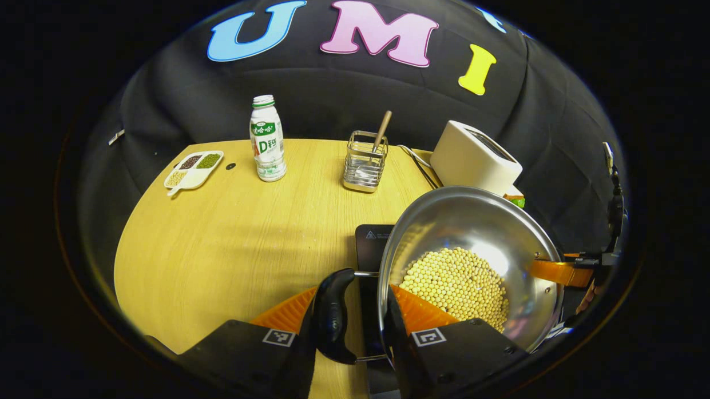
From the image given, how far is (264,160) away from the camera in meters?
0.325

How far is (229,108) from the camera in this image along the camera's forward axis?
443 mm

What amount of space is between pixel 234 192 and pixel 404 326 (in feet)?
1.297

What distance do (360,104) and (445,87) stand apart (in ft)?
1.108

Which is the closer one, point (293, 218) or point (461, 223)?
point (461, 223)

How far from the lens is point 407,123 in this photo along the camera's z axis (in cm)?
61.0

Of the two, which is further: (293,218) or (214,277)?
(293,218)

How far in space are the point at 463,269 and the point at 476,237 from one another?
2.35 inches

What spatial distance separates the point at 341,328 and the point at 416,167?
47.6 centimetres

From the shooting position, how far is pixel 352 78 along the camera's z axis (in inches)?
18.16

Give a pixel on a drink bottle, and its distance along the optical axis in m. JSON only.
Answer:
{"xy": [267, 139], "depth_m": 0.295}

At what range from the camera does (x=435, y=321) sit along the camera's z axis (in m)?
0.074

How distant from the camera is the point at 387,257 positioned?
0.414 feet

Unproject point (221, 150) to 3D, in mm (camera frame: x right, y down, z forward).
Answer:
(-424, -184, 452)

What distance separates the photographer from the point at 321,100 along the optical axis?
0.510 m

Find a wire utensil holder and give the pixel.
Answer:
(364, 162)

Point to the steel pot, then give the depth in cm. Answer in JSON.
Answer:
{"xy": [474, 224], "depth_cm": 21.7}

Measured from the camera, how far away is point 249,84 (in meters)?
0.401

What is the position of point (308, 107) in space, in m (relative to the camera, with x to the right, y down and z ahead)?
(-0.152, -0.347, 0.523)

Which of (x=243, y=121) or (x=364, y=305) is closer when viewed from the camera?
(x=364, y=305)
